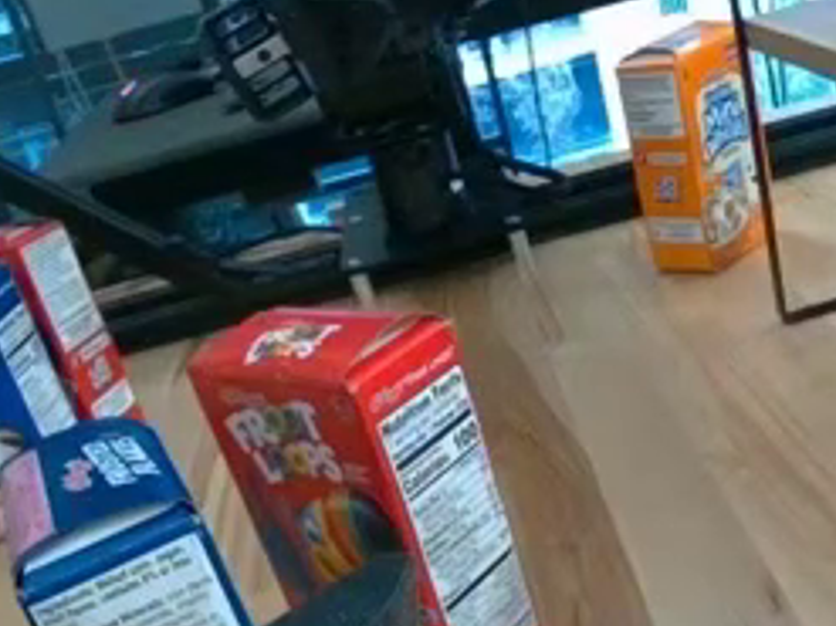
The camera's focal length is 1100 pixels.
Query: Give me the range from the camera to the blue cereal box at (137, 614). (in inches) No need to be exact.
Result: 9 in
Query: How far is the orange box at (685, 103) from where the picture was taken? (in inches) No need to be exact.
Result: 23 in
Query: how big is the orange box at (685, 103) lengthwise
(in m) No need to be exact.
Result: 0.13 m
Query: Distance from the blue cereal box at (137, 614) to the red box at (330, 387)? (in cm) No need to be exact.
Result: 8 cm
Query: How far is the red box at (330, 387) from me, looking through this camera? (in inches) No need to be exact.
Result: 11 in
